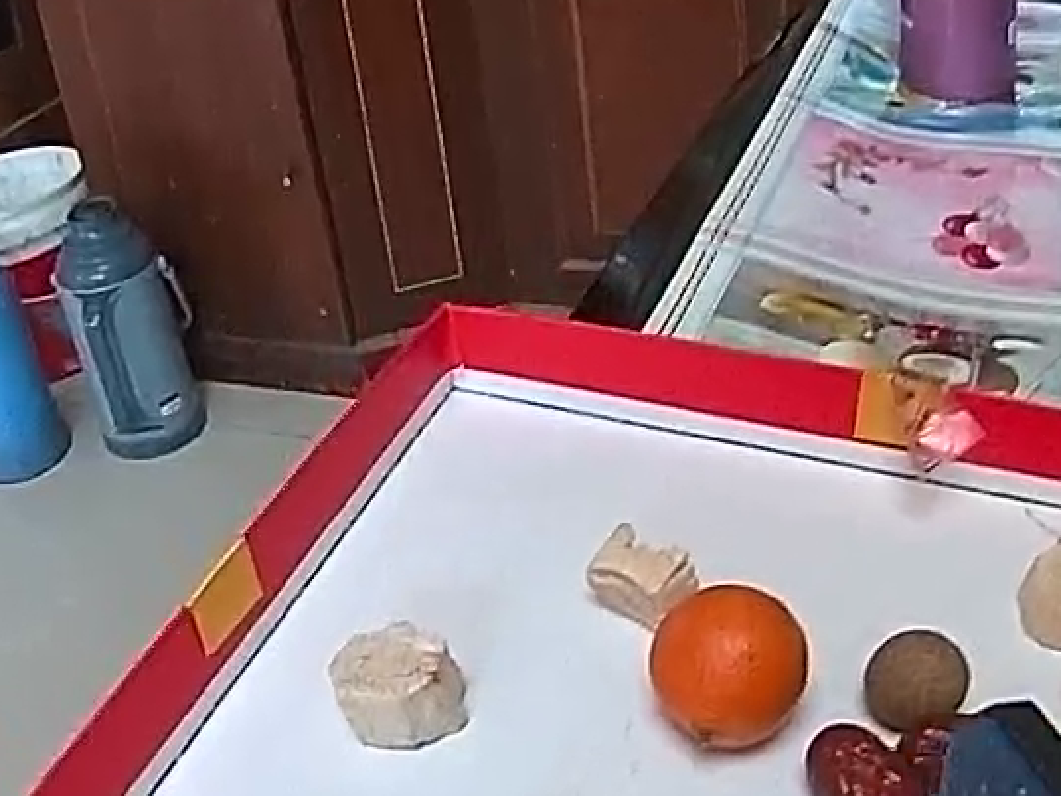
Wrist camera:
Prompt: Should a person facing the camera turn left to look at the orange near (x=732, y=660)?
Response: Yes.

Prompt: Which half of the photo could be discarded by mistake without losing the orange near (x=732, y=660), right or left?
Response: Left.

